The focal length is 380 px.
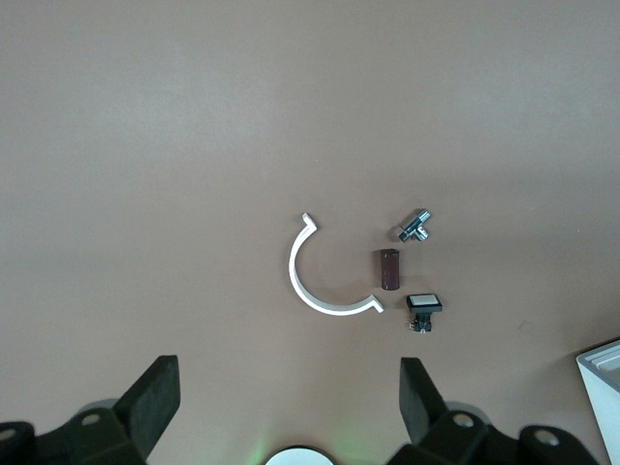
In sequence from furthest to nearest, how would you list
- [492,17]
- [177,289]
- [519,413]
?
[519,413], [177,289], [492,17]

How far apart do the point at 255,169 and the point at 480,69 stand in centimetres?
35.7

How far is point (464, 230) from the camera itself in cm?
59.2

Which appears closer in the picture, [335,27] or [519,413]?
[335,27]

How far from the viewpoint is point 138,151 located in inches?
22.38

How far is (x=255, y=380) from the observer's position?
66.4 cm

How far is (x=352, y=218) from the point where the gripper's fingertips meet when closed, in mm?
441

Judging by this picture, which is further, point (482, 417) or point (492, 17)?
point (482, 417)

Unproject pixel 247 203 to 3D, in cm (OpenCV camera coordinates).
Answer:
(-10.2, -5.1, 58.6)

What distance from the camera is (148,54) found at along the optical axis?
534 mm

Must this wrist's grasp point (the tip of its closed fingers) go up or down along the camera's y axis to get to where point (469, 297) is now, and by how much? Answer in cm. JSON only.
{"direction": "down", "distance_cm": 3.9}

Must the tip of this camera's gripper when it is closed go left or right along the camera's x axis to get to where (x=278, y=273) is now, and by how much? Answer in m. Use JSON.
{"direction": "left", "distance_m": 0.046}

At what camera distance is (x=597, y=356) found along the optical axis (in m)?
0.620

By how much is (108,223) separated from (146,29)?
0.970ft

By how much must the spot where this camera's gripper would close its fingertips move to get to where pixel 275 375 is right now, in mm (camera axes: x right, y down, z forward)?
(-56, 183, 497)

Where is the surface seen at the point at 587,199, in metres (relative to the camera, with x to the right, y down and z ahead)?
(0.426, -0.058, 0.577)

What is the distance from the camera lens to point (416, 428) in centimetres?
12.7

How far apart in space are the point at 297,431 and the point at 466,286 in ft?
1.321

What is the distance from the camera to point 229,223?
1.950ft

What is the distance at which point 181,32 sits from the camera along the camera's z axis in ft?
1.726

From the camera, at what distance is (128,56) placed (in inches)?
21.05

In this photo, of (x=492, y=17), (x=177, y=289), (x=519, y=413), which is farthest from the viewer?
(x=519, y=413)

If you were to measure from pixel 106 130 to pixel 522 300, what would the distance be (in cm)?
71.5

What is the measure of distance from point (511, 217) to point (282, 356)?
44.0 centimetres

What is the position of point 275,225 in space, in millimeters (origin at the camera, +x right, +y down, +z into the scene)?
(-59, -18, 594)

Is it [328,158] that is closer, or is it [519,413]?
[328,158]

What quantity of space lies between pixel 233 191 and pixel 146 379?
1.543ft
